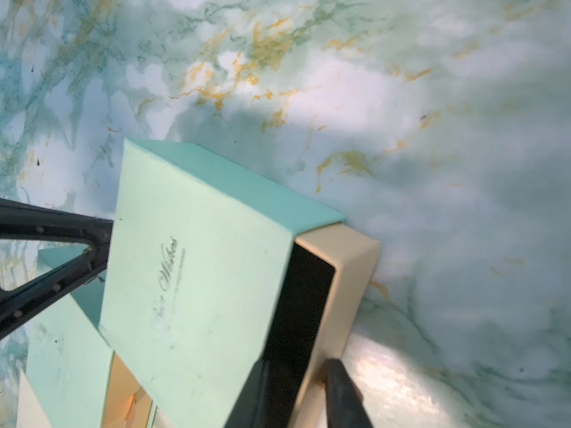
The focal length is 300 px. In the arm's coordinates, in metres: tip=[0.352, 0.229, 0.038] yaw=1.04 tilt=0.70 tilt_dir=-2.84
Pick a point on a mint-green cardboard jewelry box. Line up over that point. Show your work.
Mint-green cardboard jewelry box: at (193, 267)
Where the gripper would land: (289, 378)
Offset right in the image ~ -0.037 m
Offset up in the image ~ 0.029 m
Image right, in the arm's axes = (cos(yaw), sin(yaw)) = (cos(1.04), sin(1.04)) = (0.506, 0.862)
Image up, in the arm's axes = (-sin(yaw), cos(yaw)) = (-0.862, 0.506)
Move = offset right * image right + offset up * image up = -0.037 * (0.506, 0.862) + 0.029 * (-0.862, 0.506) = (-0.044, -0.017) m
Target = tip + move = (0.352, 0.229) + (-0.044, -0.017) = (0.308, 0.212) m
Length of the move = sqrt((-0.044)**2 + (-0.017)**2) = 0.047 m
Lined up before moving (within 0.02 m)? 0.047 >= 0.02, so no
